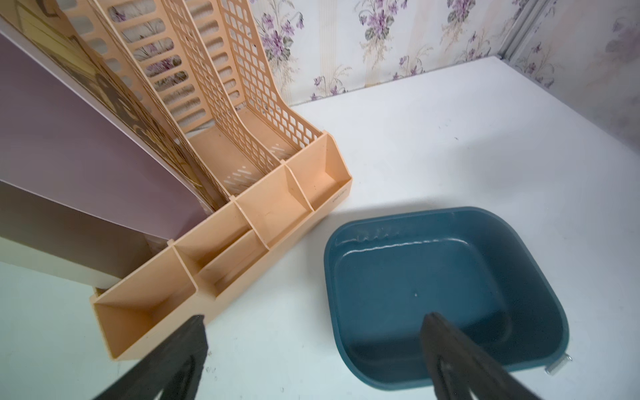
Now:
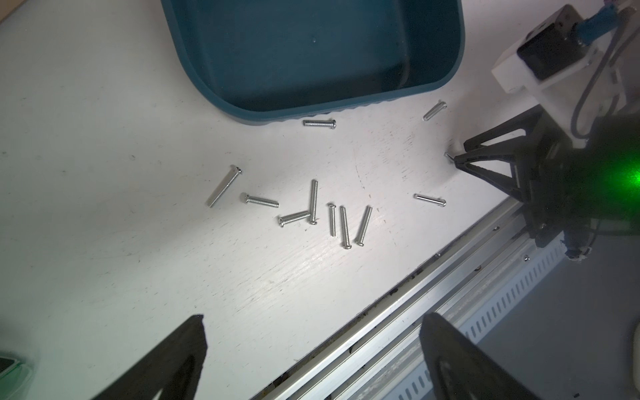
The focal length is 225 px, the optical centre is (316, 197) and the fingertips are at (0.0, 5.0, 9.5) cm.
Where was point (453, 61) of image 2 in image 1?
[560, 328]
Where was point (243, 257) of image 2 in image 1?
out of view
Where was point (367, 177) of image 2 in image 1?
out of view
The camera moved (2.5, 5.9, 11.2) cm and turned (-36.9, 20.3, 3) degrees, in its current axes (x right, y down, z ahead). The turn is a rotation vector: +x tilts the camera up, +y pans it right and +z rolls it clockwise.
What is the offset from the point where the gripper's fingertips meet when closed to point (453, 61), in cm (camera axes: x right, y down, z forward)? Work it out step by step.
Match in image 1: (560, 328)
Lens distortion: small, but non-square pixels can throw off triangulation
Estimated depth ≈ 21.1 cm
Right of the camera ≈ 12.9 cm
Down from the camera ≈ -11.9 cm
Offset = (right, down, depth) - fingertips = (12.9, -11.9, 21.1) - (0.0, 5.0, 9.5) = (12.9, -16.9, 11.6) cm
Between the fingers? no
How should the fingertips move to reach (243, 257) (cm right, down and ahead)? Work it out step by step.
Match in image 1: out of view, so can't triangulate
Estimated depth ≈ 21.9 cm
Right of the camera ≈ -7.1 cm
Down from the camera ≈ 5.5 cm
Offset = (right, down, depth) - fingertips = (-7.1, 5.5, 21.9) - (0.0, 5.0, 9.5) = (-7.1, 0.5, 12.4) cm
Between the fingers? no
